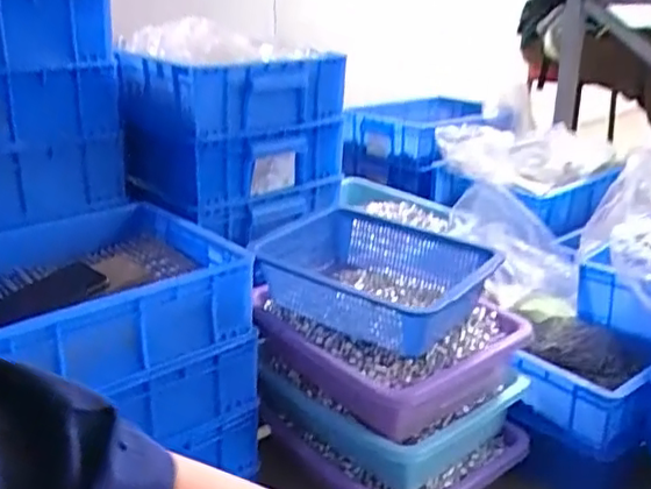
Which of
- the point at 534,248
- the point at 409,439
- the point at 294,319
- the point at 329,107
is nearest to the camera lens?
the point at 409,439

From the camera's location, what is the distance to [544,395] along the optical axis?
3.421 feet

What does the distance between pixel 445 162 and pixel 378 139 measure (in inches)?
7.95

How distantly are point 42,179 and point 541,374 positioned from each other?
0.79m

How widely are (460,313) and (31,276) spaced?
58.2 cm

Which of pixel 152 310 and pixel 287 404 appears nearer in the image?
pixel 152 310

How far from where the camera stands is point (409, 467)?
0.89 meters

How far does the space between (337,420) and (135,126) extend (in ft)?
1.75

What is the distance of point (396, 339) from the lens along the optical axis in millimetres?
902

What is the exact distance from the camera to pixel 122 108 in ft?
3.48

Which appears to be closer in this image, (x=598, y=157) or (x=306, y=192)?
(x=306, y=192)

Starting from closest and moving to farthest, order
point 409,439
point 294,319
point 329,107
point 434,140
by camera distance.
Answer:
point 409,439 → point 294,319 → point 329,107 → point 434,140

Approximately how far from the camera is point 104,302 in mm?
772

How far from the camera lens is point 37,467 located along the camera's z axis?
0.773ft

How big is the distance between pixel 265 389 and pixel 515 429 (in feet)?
1.30

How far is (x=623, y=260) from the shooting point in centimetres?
104.6

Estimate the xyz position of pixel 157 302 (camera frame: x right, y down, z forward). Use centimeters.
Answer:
(-19.4, 6.6, 79.3)

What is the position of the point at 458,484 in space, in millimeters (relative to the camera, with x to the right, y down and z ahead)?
(186, 336, 963)

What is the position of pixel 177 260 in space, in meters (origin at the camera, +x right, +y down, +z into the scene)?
(-0.193, 0.020, 0.896)

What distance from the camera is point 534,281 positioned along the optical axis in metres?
1.25

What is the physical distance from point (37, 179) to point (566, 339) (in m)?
0.86

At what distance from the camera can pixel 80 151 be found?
1000 mm

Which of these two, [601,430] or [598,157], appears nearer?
[601,430]
